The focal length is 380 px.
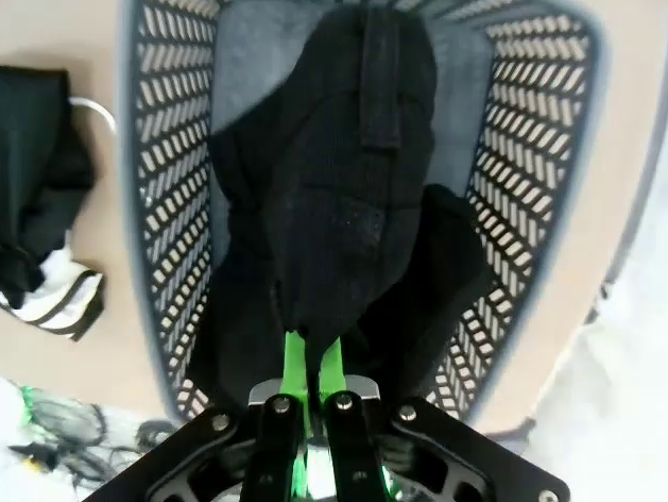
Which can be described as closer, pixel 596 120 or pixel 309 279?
pixel 309 279

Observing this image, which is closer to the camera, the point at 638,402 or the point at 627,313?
the point at 638,402

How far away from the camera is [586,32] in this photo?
0.437 ft

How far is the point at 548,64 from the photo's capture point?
0.583ft

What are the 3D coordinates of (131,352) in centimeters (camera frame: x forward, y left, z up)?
(38.2, 22.8, -11.3)

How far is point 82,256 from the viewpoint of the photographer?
1.056ft

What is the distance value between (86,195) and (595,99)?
346mm

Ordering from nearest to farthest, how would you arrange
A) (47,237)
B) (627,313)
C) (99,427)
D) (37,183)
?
(37,183) < (47,237) < (99,427) < (627,313)

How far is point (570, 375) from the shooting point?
4.626ft

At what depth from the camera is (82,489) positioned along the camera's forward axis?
80.3 cm

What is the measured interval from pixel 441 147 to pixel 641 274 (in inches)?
55.57

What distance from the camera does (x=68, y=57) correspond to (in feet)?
0.768

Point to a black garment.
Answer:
[355, 185]

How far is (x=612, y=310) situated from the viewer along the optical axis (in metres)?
1.276

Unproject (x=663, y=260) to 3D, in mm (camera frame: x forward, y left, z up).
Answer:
(1050, -1213, -25)

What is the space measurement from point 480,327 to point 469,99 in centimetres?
16.5

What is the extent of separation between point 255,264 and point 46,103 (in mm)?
195

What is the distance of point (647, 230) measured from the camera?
44.56 inches
